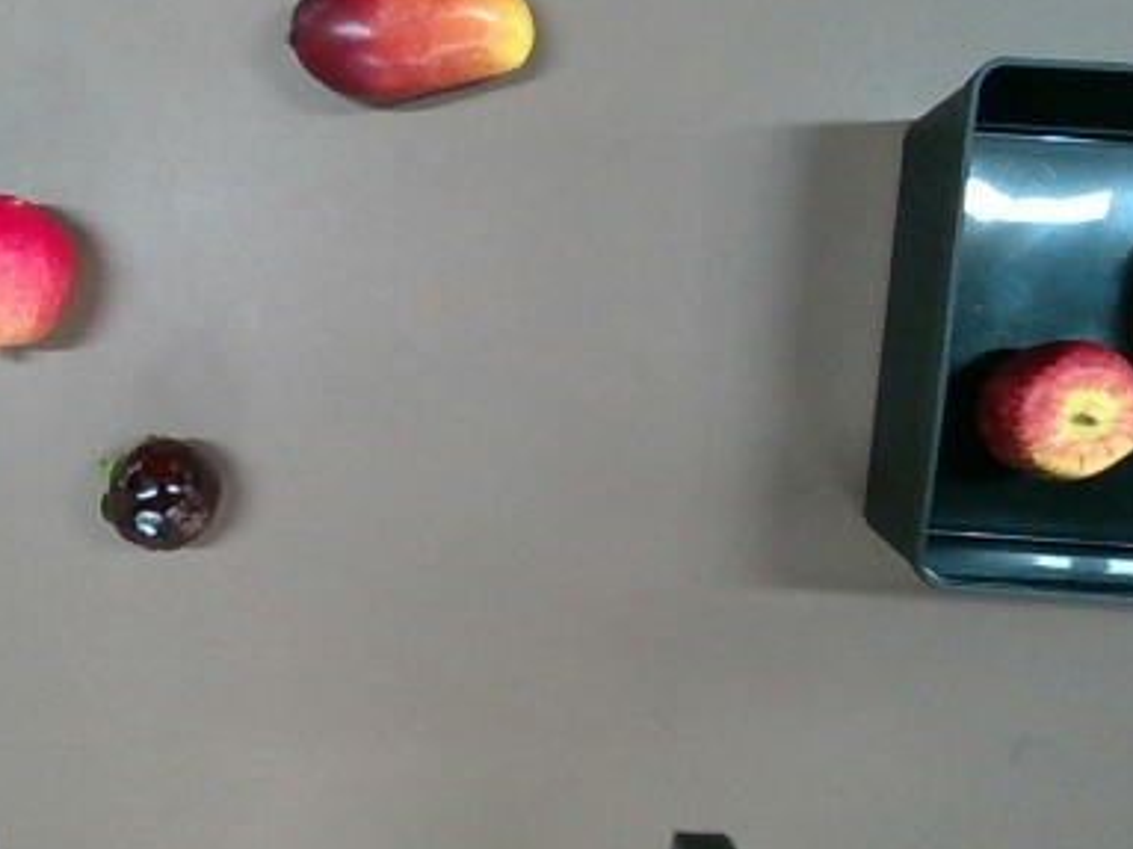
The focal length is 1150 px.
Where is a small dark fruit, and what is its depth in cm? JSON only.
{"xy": [161, 504], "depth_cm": 60.4}
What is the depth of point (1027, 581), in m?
0.610
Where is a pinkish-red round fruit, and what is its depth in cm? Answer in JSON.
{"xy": [1, 255], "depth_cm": 57.5}
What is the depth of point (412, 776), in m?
0.667
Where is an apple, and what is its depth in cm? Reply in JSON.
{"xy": [1066, 403], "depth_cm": 55.6}
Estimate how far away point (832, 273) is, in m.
0.618
